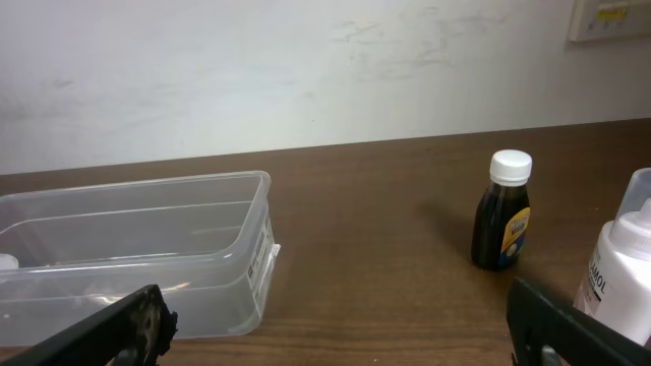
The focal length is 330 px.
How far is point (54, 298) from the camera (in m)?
0.280
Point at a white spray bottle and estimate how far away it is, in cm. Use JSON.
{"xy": [620, 269], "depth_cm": 18.7}
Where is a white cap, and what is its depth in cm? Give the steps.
Pixel: (511, 168)
Edges: (510, 149), (510, 186)
Span in the image = 186 - 149 = 37 px
Physical span ≈ 3.1 cm
Distance from the camera = focal length × physical span / span in the image = 330 × 3.1 / 37 = 27.6 cm
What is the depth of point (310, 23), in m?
0.556
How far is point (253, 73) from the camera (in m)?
0.598
